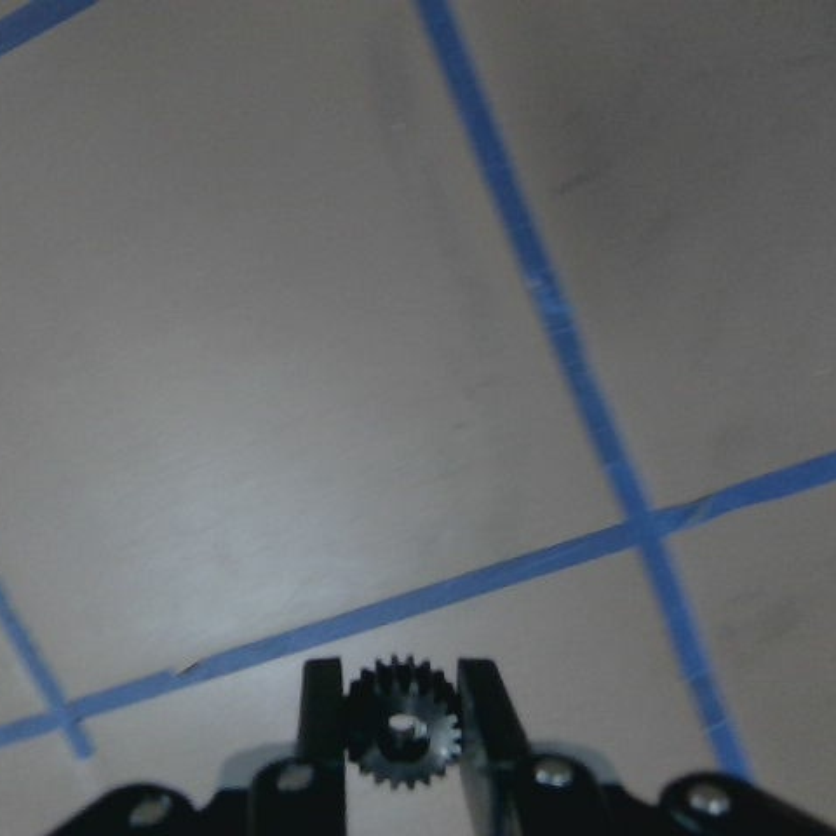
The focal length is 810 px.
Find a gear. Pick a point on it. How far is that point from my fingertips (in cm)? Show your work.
Where the fingertips would meet: pixel (399, 709), depth ≈ 16.0 cm
Gear: pixel (403, 706), depth ≈ 13.9 cm
Ahead = object depth − fingertip depth = 13.9 − 16.0 = -2.1 cm
Right of the fingertips ≈ -0.1 cm
Down from the fingertips ≈ -0.8 cm
Straight-line distance = √(ahead² + right² + down²) = √((-2.1)² + (-0.1)² + (-0.8)²) = 2.2 cm
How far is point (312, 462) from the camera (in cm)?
29.7
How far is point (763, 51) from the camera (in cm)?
24.3
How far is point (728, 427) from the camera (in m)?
0.274
